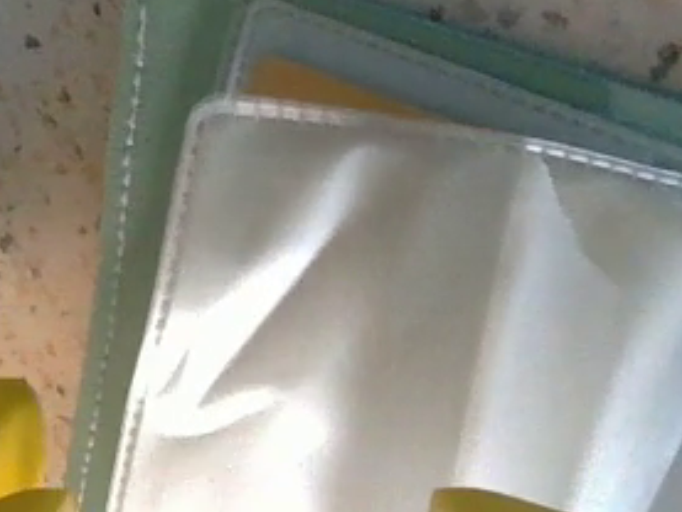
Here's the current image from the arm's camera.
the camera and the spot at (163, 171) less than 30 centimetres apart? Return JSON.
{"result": true}
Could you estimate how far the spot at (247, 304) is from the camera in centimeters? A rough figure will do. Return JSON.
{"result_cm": 13}
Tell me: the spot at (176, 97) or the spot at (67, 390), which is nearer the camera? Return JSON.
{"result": "spot at (176, 97)"}
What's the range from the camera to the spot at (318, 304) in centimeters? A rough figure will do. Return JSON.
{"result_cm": 12}
